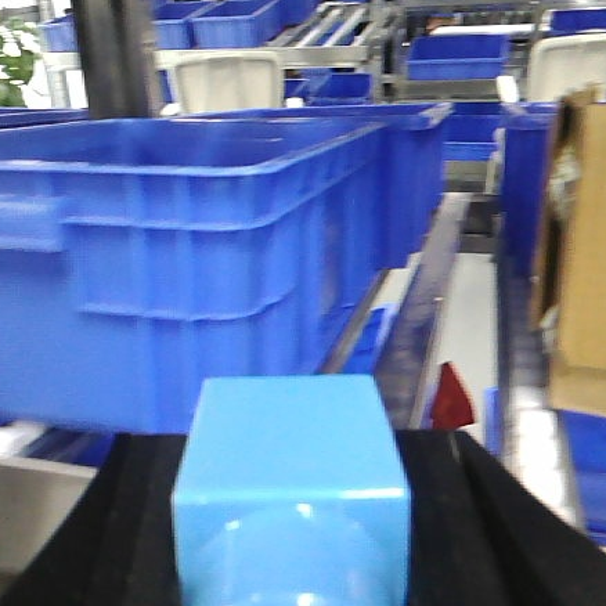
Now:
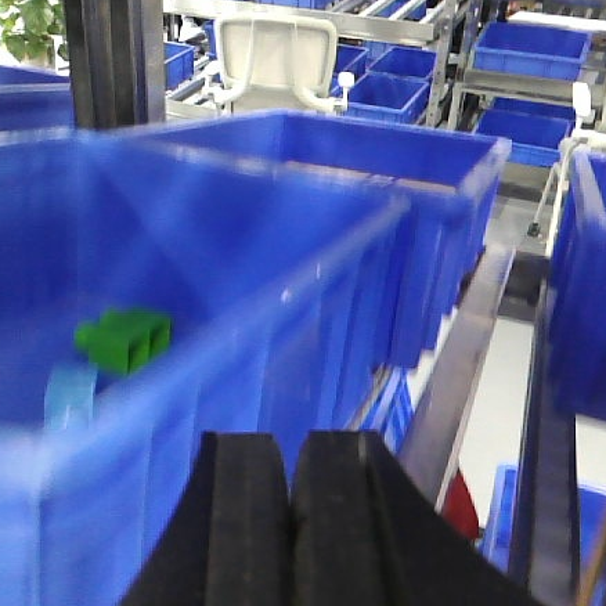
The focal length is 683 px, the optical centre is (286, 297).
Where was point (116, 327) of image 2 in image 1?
hidden
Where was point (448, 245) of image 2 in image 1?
[420, 158]
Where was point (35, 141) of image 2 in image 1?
[94, 123]
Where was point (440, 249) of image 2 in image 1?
[413, 160]
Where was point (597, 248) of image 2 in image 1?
[528, 138]
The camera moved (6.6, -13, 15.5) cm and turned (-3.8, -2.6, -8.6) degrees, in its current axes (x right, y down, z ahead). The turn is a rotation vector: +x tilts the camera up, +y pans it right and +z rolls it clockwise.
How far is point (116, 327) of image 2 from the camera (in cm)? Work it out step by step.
In image 1: hidden, so can't triangulate
Depth ≈ 55.7 cm
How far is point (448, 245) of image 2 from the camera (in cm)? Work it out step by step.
In image 1: (420, 158)
Lens distortion: small
Without the rotation = (420, 158) rotated by (3.8, 2.6, 8.6) degrees = (478, 133)
Shift in y = 133 - 245 = -112 px
Pixels from centre = 133 - 297 = -164 px
Depth = (focal length · move down - pixels from centre · move ahead) / shift = (683 · (-13) - (-164) · 15.5) / (-112) = (-8879 - (-2542)) / (-112) = -6337 / (-112) = 56.6 cm
